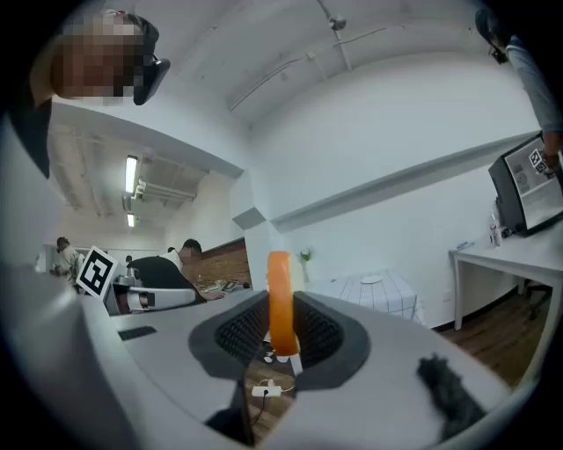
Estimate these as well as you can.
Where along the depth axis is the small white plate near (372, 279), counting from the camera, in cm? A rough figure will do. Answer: It's roughly 77 centimeters from the lens.
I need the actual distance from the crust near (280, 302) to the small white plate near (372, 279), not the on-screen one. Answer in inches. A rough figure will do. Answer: Straight line: 38 inches.
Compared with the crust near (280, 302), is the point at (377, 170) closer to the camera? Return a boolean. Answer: false
